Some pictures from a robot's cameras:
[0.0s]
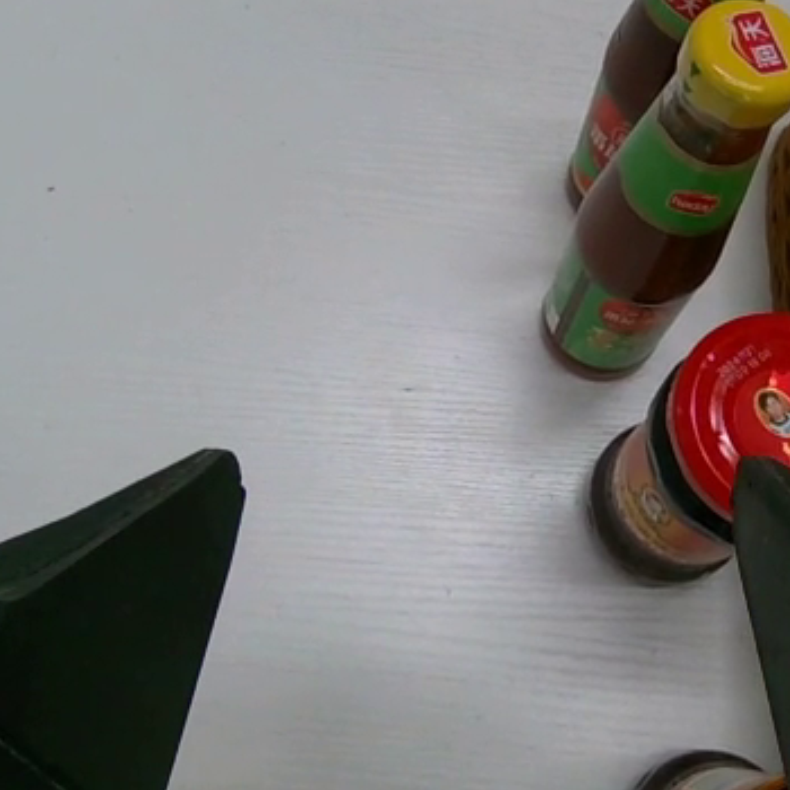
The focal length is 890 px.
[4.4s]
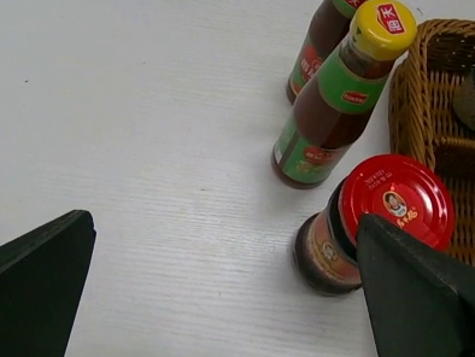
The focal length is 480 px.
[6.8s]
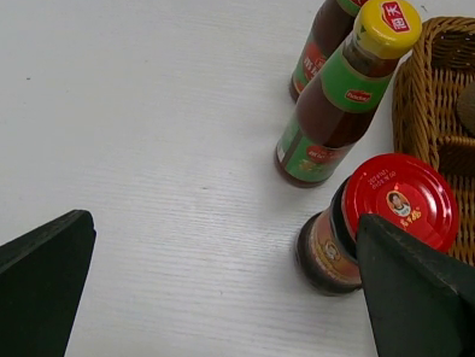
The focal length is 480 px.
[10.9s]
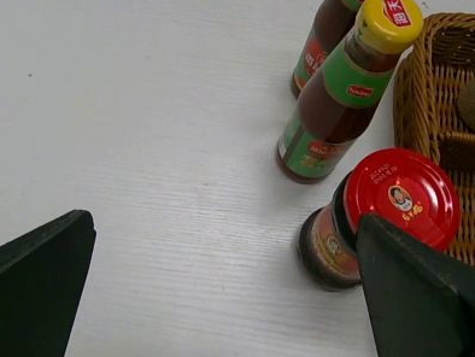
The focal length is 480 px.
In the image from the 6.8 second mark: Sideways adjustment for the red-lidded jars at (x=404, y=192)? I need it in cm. Right: 9.7 cm.
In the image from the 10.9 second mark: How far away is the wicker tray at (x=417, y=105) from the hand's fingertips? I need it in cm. 28.1 cm.
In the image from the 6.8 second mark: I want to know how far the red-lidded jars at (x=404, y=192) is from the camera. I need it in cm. 26.4 cm.
